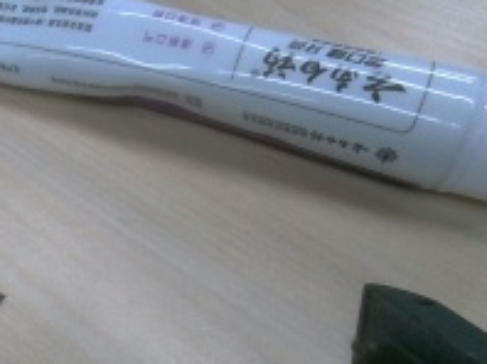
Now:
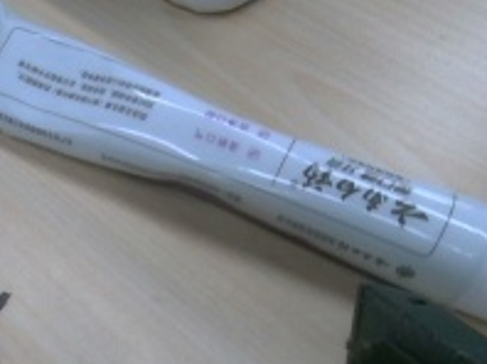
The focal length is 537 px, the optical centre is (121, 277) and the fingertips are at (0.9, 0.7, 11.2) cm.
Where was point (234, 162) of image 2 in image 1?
[188, 61]
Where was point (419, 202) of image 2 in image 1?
[393, 75]
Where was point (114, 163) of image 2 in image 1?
[65, 85]
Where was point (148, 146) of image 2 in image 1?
[97, 59]
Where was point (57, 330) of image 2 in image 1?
[21, 264]
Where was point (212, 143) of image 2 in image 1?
[163, 44]
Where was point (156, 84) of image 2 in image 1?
out of view
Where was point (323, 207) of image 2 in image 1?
[289, 96]
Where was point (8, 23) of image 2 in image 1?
out of view
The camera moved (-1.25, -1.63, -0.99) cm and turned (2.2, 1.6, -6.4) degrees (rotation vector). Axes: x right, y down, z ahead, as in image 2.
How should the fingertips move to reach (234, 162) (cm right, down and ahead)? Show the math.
In image 1: (188, 61)
Lens distortion: small
Corrected for the turn = (188, 61) rotated by (-2.2, -1.6, 6.4) degrees = (194, 93)
Shift in y = 93 − 162 = -69 px
Pixels from centre = 93 − 277 = -184 px
Depth = (focal length × move down − pixels from centre × move ahead) ÷ shift = (537 × (-1.63) − (-184) × (-0.99)) ÷ (-69) = (-875.31 − 182.16) ÷ (-69) = -1057.47 ÷ (-69) = 15.3 cm
Right of the camera = (x − centre x) × depth ÷ focal length = (234 − 121) × 15.3 ÷ 537 = 3.2 cm
Down from the camera = (y − centre y) × depth ÷ focal length = (162 − 277) × 15.3 ÷ 537 = -3.3 cm
Offset = (right, down, depth) − fingertips = (3.2, -3.3, 15.3) − (0.9, 0.7, 11.2) = (2.3, -4.0, 4.1) cm
Between the fingers? no
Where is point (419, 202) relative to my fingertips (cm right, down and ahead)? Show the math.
In image 1: (393, 75)
Lens distortion: small
Corrected for the turn = (393, 75) rotated by (-2.2, -1.6, 6.4) degrees = (390, 131)
Shift in y = 131 − 202 = -71 px
Pixels from centre = 131 − 277 = -146 px
Depth = (focal length × move down − pixels from centre × move ahead) ÷ shift = (537 × (-1.63) − (-146) × (-0.99)) ÷ (-71) = (-875.31 − 144.54) ÷ (-71) = -1019.85 ÷ (-71) = 14.4 cm
Right of the camera = (x − centre x) × depth ÷ focal length = (419 − 121) × 14.4 ÷ 537 = 8.0 cm
Down from the camera = (y − centre y) × depth ÷ focal length = (202 − 277) × 14.4 ÷ 537 = -2.0 cm
Offset = (right, down, depth) − fingertips = (8.0, -2.0, 14.4) − (0.9, 0.7, 11.2) = (7.1, -2.7, 3.2) cm
Between the fingers? no
